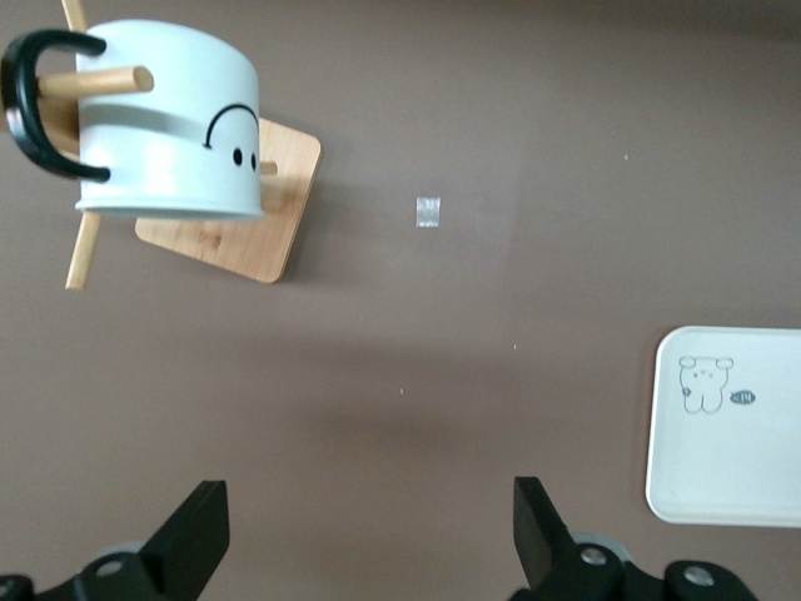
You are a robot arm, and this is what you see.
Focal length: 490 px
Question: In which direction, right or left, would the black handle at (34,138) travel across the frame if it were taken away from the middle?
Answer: left

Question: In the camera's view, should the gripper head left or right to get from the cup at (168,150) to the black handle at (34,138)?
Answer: left

